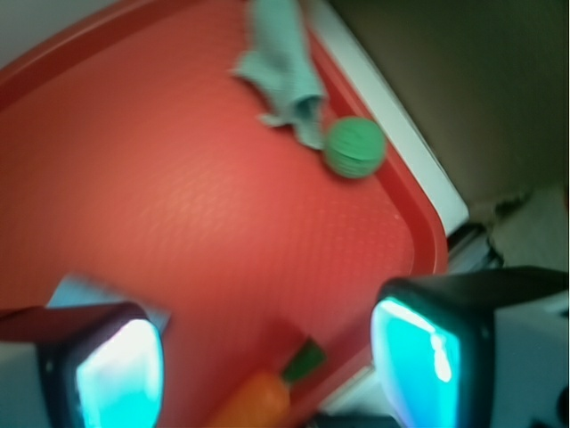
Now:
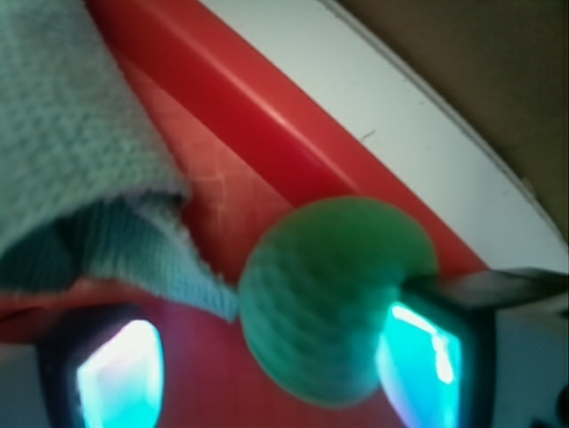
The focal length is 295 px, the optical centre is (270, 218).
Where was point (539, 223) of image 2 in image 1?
[436, 169]
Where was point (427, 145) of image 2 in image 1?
[395, 126]
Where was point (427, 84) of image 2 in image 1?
[402, 105]
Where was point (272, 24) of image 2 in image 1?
[350, 68]
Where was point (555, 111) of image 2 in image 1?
[442, 120]
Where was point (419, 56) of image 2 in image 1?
[400, 93]
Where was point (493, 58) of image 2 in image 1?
[423, 98]
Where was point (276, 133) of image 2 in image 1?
[347, 103]
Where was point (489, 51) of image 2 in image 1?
[422, 95]
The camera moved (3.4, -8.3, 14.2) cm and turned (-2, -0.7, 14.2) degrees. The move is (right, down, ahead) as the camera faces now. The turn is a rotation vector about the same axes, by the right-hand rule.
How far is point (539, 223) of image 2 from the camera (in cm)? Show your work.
In image 1: (436, 169)
Lens distortion: too large to triangulate
Depth ≈ 9.2 cm
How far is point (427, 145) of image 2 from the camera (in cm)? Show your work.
In image 1: (395, 126)
Lens distortion: small
Corrected for the turn = (395, 126) rotated by (2, 0.7, -14.2) degrees = (373, 85)
Disparity in y = 85 - 145 = -60 px
Pixels from centre = 85 - 218 = -133 px
Depth = (focal length * move down - pixels from centre * move ahead) / disparity = (295 * (-8.3) - (-133) * 14.2) / (-60) = (-2448.5 - (-1888.6)) / (-60) = -559.9 / (-60) = 9.3 cm
